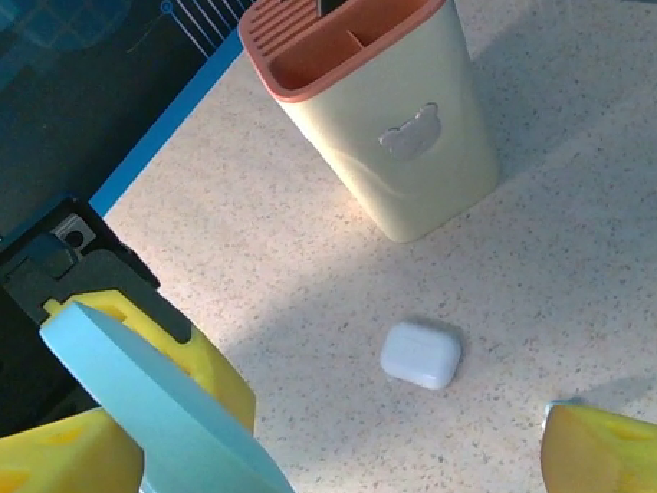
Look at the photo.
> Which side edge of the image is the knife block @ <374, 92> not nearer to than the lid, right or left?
left
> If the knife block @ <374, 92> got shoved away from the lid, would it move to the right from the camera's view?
yes
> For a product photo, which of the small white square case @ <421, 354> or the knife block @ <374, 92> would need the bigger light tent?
the knife block
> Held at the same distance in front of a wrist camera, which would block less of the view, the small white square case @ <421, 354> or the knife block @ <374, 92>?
the small white square case
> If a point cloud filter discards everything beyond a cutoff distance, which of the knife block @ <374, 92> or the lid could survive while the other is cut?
the lid
